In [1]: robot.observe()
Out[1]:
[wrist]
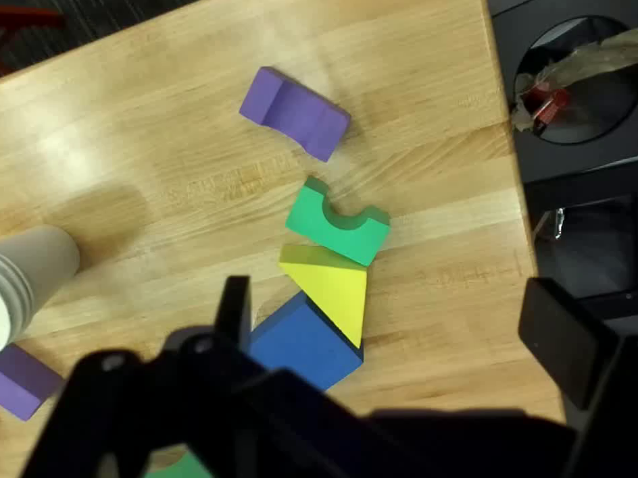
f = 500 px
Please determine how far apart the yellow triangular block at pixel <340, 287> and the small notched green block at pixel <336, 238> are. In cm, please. 4.2 centimetres
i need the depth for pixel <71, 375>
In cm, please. 10.0 centimetres
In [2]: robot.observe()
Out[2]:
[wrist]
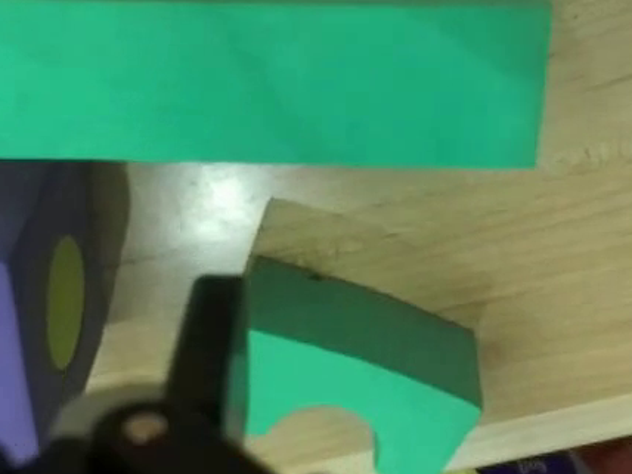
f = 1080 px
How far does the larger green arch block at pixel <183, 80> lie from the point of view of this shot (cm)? 22.6 centimetres
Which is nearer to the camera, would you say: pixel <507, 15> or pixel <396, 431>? Pixel <507, 15>
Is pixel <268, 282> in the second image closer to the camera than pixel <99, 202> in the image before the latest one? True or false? True
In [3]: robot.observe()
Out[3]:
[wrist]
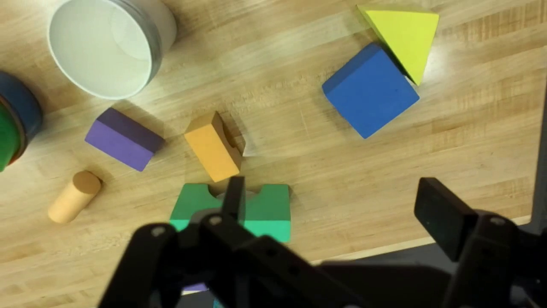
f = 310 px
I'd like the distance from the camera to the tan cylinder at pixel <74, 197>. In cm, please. 42.5 centimetres
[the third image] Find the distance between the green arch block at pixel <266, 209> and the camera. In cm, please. 40.8 centimetres
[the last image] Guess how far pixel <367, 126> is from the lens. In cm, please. 36.4 centimetres
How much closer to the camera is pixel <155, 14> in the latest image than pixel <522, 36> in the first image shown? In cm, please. 57.8 centimetres
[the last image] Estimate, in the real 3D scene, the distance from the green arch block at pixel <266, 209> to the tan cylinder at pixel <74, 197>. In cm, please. 26.2 centimetres
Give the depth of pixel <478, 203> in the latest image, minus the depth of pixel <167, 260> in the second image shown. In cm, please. 12.2 centimetres
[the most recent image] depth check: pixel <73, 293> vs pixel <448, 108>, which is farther Pixel <73, 293>
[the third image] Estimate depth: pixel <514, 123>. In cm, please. 40.0 centimetres
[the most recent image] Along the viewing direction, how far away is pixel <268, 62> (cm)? 36.2 centimetres
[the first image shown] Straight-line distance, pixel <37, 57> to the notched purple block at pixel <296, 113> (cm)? 131.8 centimetres
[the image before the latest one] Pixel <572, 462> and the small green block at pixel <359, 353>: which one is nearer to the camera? The small green block at pixel <359, 353>
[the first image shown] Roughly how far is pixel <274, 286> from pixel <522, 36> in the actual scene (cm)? 68.3 centimetres
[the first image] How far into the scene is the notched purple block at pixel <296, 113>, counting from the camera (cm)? 37.2 centimetres
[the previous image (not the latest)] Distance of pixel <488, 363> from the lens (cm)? 36.6 centimetres
